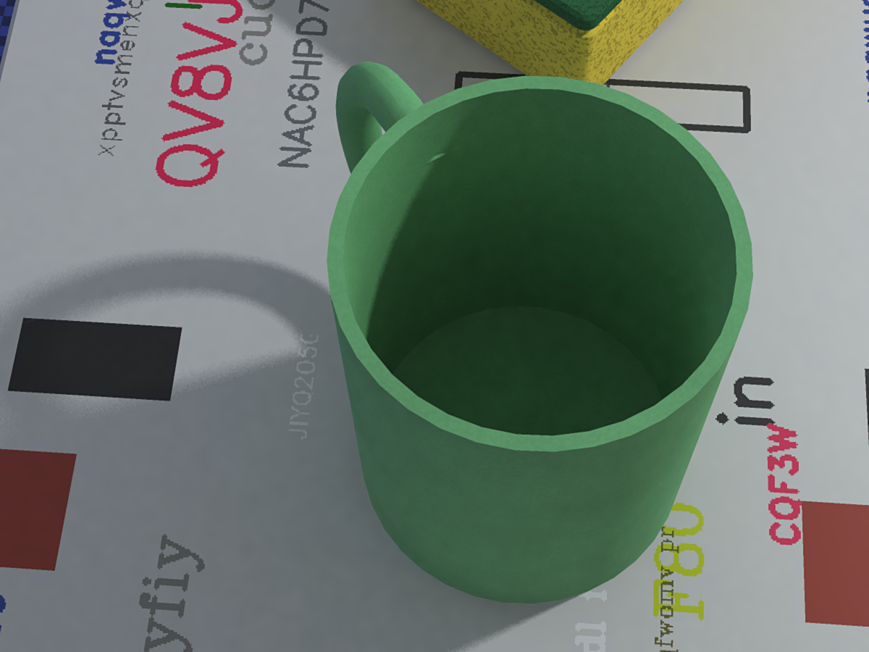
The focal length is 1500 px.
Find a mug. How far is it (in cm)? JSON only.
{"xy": [529, 322], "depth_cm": 37.9}
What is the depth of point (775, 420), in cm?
37.1
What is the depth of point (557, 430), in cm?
36.6
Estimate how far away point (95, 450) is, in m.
0.371
